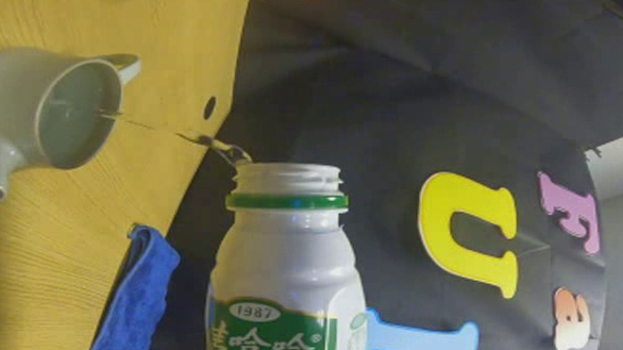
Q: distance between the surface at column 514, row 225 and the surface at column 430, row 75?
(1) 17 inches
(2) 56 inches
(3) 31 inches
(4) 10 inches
1

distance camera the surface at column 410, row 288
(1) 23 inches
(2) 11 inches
1

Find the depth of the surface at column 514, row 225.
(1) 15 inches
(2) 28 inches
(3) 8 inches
2

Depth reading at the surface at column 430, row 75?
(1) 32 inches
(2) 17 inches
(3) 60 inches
1

